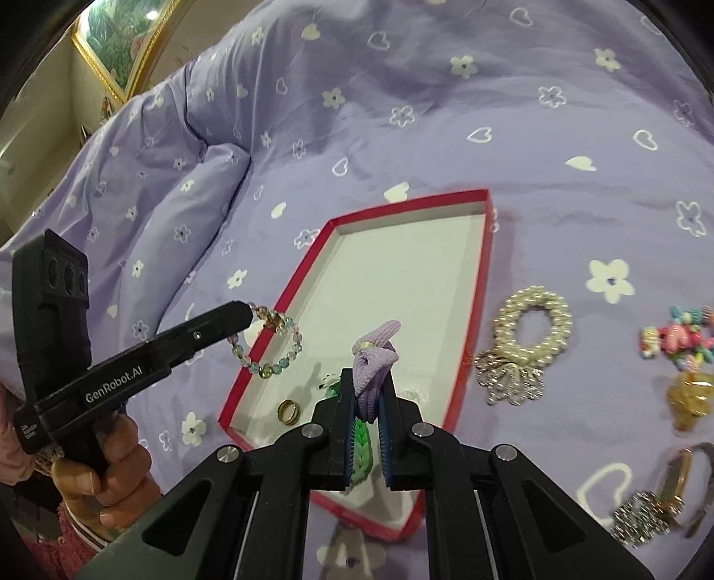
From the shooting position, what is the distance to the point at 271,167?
0.559 meters

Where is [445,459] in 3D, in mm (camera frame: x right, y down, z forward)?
(23, 43, 67)

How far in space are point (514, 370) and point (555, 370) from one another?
0.094ft

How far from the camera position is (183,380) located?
13.09 inches

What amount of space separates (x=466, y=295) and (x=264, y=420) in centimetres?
21.6

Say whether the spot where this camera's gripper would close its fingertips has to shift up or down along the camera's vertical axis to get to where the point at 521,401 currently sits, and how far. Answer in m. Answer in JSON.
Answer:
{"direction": "down", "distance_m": 0.022}

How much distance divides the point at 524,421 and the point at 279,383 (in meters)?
0.219

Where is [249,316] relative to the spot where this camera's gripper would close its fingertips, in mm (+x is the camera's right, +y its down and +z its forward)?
(-73, -30, 36)

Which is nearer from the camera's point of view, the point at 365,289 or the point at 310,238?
the point at 365,289

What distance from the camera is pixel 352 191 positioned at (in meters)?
0.391

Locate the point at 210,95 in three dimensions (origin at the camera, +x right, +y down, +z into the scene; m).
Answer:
(-0.404, -0.558, 0.482)

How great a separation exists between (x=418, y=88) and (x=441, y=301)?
0.360m

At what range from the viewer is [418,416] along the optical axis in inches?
3.54

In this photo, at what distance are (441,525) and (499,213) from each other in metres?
0.267

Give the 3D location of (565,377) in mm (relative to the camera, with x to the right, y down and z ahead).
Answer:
(127, 45, 134)

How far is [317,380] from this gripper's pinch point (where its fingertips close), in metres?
0.119

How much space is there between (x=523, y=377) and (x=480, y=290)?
2.75 inches

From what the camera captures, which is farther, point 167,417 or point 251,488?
point 167,417

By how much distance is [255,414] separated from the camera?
24.8 centimetres

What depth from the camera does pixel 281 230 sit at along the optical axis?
0.435 meters

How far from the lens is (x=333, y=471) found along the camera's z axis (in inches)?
2.66

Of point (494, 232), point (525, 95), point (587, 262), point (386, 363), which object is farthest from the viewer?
point (525, 95)

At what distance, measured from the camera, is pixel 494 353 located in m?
0.166

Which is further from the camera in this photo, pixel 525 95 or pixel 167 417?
pixel 167 417

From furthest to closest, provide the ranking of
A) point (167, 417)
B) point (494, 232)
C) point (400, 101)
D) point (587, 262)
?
1. point (400, 101)
2. point (167, 417)
3. point (494, 232)
4. point (587, 262)

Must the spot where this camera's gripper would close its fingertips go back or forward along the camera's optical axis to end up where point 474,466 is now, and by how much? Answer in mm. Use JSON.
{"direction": "back", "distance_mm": 61}

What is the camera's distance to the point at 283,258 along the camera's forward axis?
0.386m
